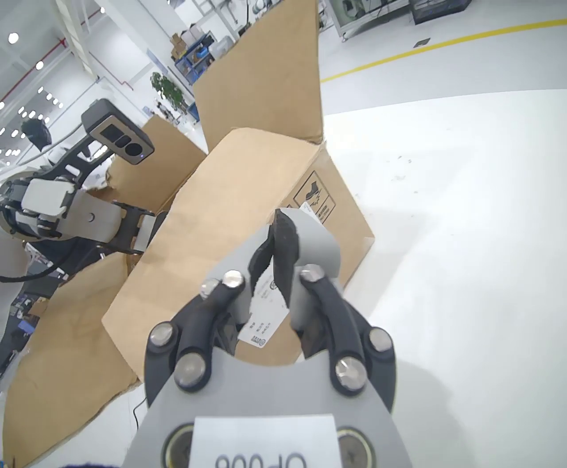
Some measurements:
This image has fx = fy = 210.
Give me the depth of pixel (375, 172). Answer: 13.6 in.
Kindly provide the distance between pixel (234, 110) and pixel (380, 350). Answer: Just about 12.5 in.
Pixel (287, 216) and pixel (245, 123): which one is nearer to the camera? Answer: Going with pixel (287, 216).
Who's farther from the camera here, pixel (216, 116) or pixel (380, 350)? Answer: Pixel (216, 116), I'd say.
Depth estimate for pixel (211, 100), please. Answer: Estimated at 13.2 in.
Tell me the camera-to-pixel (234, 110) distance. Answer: Close to 11.6 in.
